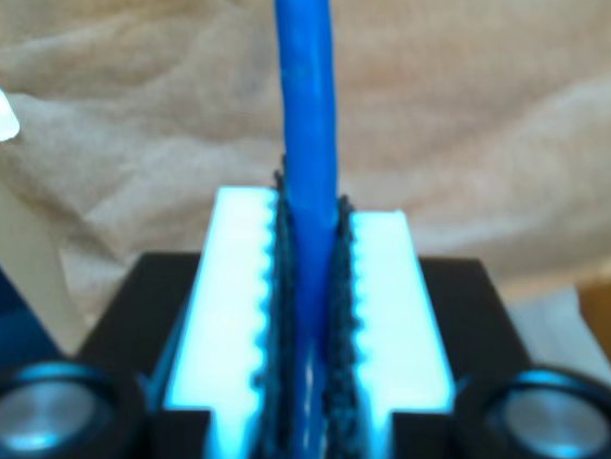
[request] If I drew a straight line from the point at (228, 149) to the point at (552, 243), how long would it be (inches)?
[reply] 9.3
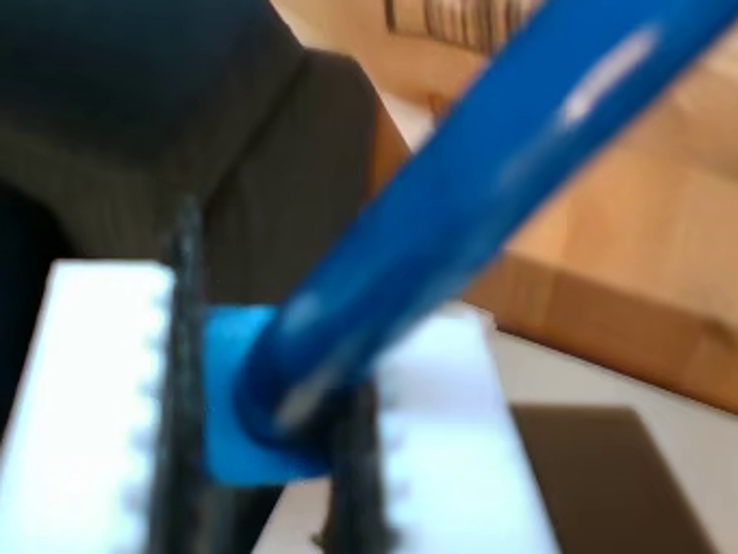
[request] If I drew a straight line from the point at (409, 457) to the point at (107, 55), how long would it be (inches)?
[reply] 38.6
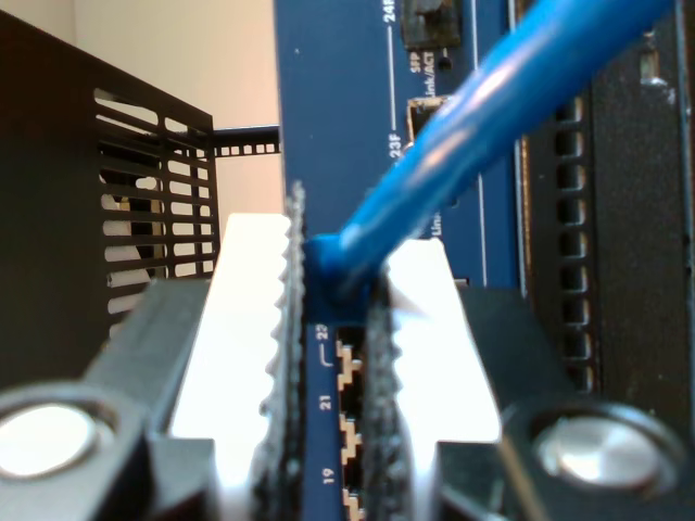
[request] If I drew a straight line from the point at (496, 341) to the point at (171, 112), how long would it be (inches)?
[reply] 16.6
